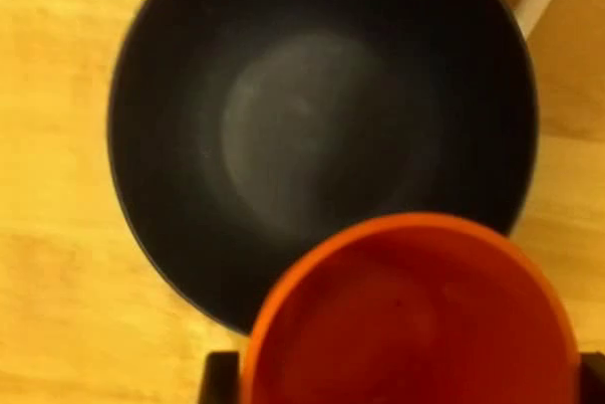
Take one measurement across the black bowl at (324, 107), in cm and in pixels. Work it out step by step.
Real size ≈ 16.9 cm
Opposite edges: (115, 180), (516, 26)
Apparent size = √((516 − 115)² + (180 − 26)²) = 430 px
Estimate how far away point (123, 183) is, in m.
0.304
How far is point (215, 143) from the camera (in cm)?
35.6
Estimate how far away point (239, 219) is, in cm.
36.3
